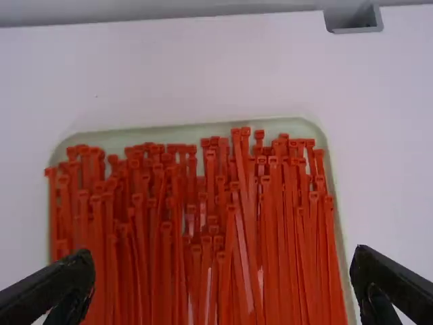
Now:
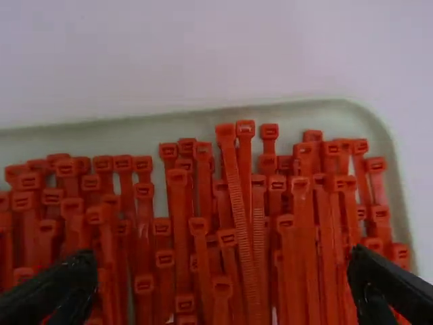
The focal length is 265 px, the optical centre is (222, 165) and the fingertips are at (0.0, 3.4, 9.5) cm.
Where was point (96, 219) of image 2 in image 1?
[170, 173]
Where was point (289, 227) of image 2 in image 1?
[267, 181]
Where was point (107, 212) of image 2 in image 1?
[175, 170]
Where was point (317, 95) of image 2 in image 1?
[285, 114]
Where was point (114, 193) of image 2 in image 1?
[176, 163]
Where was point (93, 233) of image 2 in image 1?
[167, 182]
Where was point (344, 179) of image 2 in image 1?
[299, 159]
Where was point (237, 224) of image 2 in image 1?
[240, 179]
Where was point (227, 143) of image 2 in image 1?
[236, 138]
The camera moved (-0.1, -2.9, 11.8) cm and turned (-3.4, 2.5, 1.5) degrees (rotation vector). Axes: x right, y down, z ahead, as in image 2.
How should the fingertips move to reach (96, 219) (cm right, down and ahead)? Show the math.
In image 1: (170, 173)
Lens distortion: small
Corrected for the turn = (170, 173) rotated by (3.4, -2.5, -1.5) degrees = (158, 159)
Parallax in x = 158 − 96 = 62 px
Pixels from centre = 158 − 222 = -64 px
Depth = (focal length × move right − pixels from centre × move ahead) / parallax = (265 × (-0.1) − (-64) × 11.8) / 62 = (-26.5 − (-755.2)) / 62 = 728.7 / 62 = 11.8 cm
Right of the camera = (x − centre x) × depth / focal length = (96 − 222) × 11.8 / 265 = -5.6 cm
Down from the camera = (y − centre y) × depth / focal length = (219 − 165) × 11.8 / 265 = 2.4 cm
From the fingertips = (right, down, depth) − fingertips = (-5.6, 2.4, 11.8) − (0.0, 3.4, 9.5) = (-5.6, -1.0, 2.3) cm
Is that point where the fingertips would close? no
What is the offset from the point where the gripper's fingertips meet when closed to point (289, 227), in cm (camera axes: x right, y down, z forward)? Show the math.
In image 1: (267, 181)
Lens distortion: small
Corrected for the turn = (267, 181) rotated by (3.4, -2.5, -1.5) degrees = (255, 164)
Parallax in y = 164 − 227 = -63 px
Pixels from centre = 164 − 165 = -1 px
Depth = (focal length × move down − pixels from centre × move ahead) / parallax = (265 × (-2.9) − (-1) × 11.8) / (-63) = (-768.5 − (-11.8)) / (-63) = -756.7 / (-63) = 12.0 cm
Right of the camera = (x − centre x) × depth / focal length = (289 − 222) × 12.0 / 265 = 3.0 cm
Down from the camera = (y − centre y) × depth / focal length = (227 − 165) × 12.0 / 265 = 2.8 cm
From the fingertips = (right, down, depth) − fingertips = (3.0, 2.8, 12.0) − (0.0, 3.4, 9.5) = (3.0, -0.6, 2.5) cm
Is that point where the fingertips would close? no
